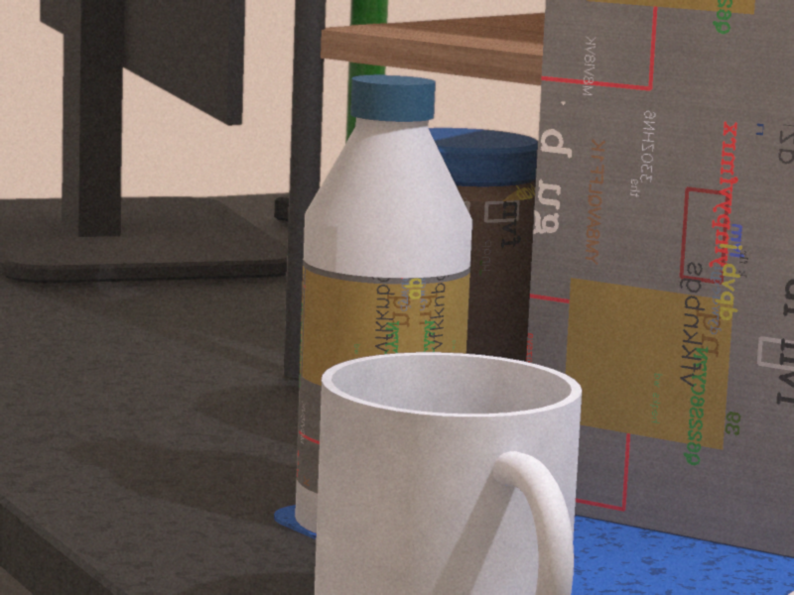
(1) Which is the far one, the point at (x=685, y=3) or the point at (x=178, y=310)? Answer in a sentence.
Solution: Comparing the point at (x=178, y=310) and the point at (x=685, y=3), the more distant object is the point at (x=178, y=310).
(2) So which is further, the point at (x=437, y=51) or the point at (x=565, y=190)? Answer in a sentence.
Solution: Between the point at (x=437, y=51) and the point at (x=565, y=190), the more distant from the lens is the point at (x=437, y=51).
(3) Depth check: which is nearer the camera, the point at (x=277, y=209) or the point at (x=538, y=208)? Answer in a sentence.
Solution: Comparing the point at (x=277, y=209) with the point at (x=538, y=208), the nearer to the camera is the point at (x=538, y=208).
(4) Please report the distance between the lens and the point at (x=725, y=204). Answer in a sentence.
Solution: Seen from the camera, the point at (x=725, y=204) lies at a depth of 80.5 cm.
